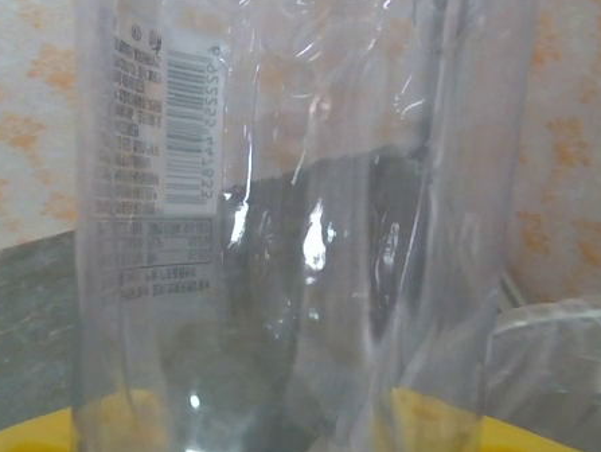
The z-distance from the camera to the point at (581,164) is 463 mm.
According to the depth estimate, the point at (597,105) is 424 mm from the camera.
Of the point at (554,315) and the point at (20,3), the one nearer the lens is the point at (554,315).
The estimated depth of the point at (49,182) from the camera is 616 mm.
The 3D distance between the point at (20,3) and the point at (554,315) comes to 499 mm.
